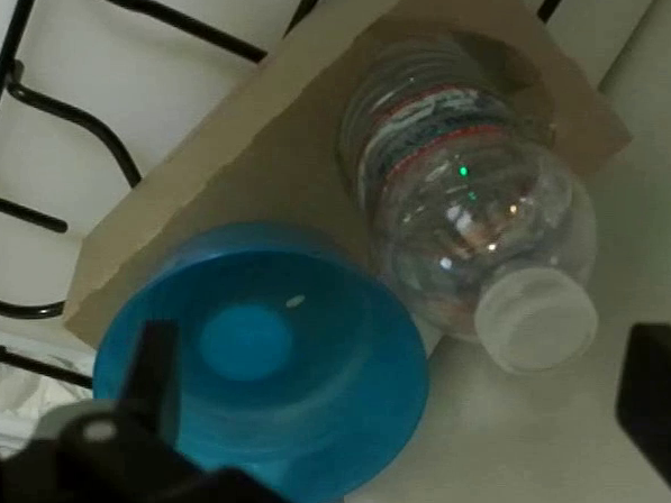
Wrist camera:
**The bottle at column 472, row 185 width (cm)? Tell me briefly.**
Looks like 6.5 centimeters.

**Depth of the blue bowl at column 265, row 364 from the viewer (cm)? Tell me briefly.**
Around 34.6 centimeters.

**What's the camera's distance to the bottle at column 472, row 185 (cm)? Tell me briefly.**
Roughly 24.4 centimeters.

